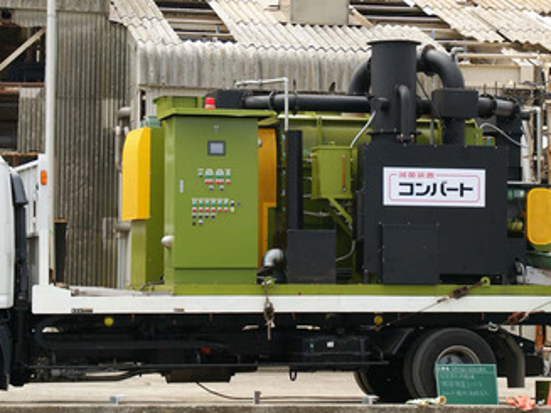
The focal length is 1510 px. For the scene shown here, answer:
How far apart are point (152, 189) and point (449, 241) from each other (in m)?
3.30

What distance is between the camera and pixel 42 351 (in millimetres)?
15731

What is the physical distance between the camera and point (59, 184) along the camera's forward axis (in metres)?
27.3

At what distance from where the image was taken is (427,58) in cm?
1708

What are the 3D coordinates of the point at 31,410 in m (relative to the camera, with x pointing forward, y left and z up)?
(12.21, 1.94, -1.62)

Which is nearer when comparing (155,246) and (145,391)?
(155,246)

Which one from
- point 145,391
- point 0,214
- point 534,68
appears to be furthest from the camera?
point 534,68

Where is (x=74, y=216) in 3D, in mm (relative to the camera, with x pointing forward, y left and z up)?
(27435, 3601, -179)

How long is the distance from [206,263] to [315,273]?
1.19 m

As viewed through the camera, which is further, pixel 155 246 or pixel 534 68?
pixel 534 68

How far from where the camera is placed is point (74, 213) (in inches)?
1080

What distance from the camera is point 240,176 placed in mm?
15962

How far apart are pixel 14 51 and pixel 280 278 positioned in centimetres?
1512

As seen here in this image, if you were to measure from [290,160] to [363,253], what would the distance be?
1282mm

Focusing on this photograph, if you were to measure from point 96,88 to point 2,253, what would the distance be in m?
12.6

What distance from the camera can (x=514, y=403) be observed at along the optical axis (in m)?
13.2

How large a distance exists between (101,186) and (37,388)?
812cm

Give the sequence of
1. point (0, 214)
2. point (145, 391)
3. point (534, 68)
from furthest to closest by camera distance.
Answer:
point (534, 68)
point (145, 391)
point (0, 214)

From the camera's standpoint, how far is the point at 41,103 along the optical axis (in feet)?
90.6

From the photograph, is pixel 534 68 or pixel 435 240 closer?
pixel 435 240

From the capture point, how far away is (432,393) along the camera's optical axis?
16.3 m

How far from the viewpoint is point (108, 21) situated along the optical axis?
28075 millimetres

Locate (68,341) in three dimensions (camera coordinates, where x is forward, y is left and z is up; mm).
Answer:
(15684, 2120, -1379)
